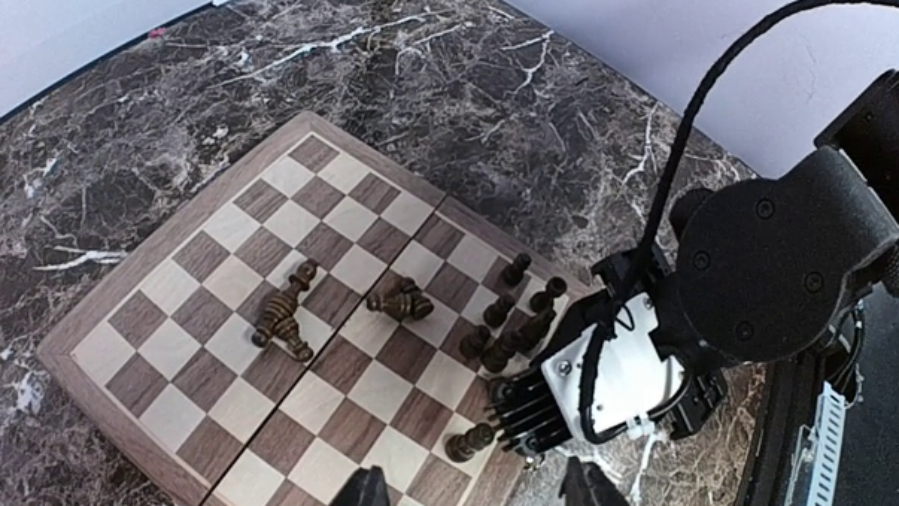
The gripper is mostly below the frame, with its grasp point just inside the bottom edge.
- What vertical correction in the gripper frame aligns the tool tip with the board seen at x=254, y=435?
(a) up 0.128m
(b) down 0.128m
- (b) down 0.128m
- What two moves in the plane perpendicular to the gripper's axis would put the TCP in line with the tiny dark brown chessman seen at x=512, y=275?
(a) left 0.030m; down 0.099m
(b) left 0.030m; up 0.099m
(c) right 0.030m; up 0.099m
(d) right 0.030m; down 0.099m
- (d) right 0.030m; down 0.099m
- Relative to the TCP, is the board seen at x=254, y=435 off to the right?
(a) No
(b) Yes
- (a) No
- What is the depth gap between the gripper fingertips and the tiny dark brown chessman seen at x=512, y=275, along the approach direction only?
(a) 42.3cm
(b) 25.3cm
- (b) 25.3cm
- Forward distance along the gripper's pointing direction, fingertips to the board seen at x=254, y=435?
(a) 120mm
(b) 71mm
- (a) 120mm
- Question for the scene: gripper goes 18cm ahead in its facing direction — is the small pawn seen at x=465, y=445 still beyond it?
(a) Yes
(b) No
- (b) No
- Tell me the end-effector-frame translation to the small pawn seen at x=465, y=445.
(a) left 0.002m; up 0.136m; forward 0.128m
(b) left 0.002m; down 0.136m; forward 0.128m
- (b) left 0.002m; down 0.136m; forward 0.128m
